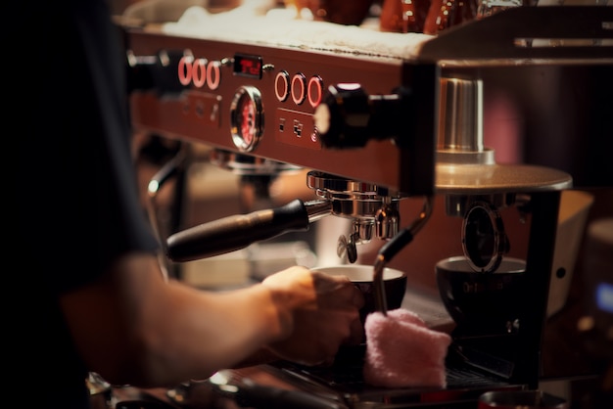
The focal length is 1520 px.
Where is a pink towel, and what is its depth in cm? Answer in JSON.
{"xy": [403, 351], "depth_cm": 137.7}
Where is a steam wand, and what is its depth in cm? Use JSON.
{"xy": [395, 249], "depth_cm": 131.0}
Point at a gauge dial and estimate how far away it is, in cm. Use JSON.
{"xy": [247, 117], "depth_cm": 160.1}
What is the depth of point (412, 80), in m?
1.263
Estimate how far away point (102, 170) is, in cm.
113.7
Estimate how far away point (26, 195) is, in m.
1.138
